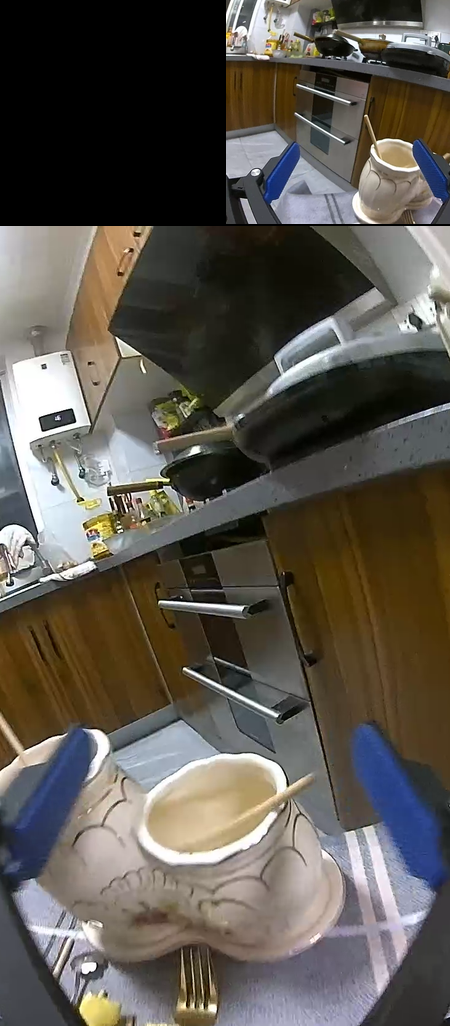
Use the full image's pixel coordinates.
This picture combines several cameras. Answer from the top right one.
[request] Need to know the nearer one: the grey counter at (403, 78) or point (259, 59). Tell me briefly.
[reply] The grey counter at (403, 78), it seems.
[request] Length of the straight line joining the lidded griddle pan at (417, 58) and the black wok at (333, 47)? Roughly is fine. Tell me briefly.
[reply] About 805 millimetres, straight-line.
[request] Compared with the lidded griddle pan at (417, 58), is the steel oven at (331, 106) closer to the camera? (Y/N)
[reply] N
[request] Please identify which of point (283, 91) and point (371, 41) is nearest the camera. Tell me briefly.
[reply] Pretty sure it's point (371, 41).
